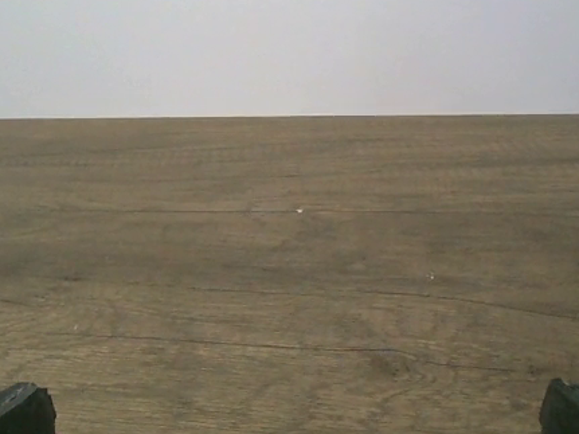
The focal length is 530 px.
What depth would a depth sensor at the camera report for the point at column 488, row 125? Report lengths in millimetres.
465 millimeters
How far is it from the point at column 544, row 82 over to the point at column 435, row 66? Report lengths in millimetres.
98 millimeters
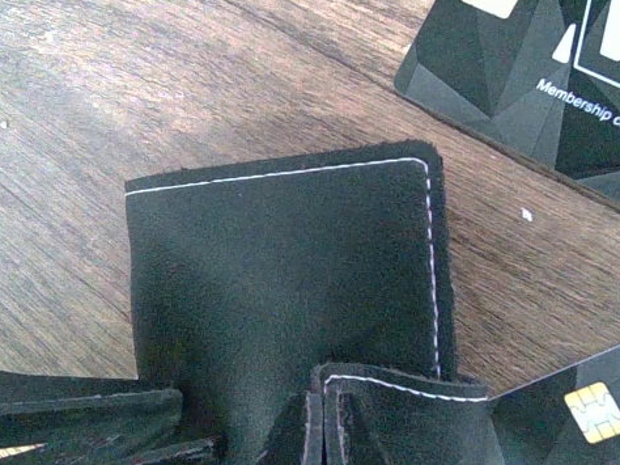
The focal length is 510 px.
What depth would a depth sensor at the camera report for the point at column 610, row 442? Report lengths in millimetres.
102 millimeters
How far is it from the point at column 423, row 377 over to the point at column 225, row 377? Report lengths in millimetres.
44 millimeters
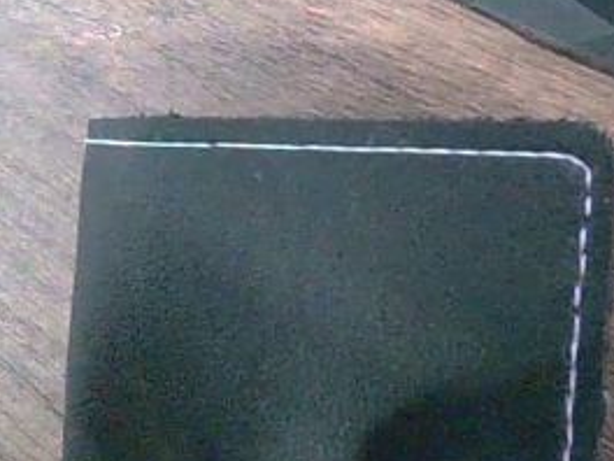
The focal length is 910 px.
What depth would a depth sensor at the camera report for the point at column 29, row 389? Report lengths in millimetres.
152 millimeters
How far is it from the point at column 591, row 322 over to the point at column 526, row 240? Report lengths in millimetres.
11 millimeters
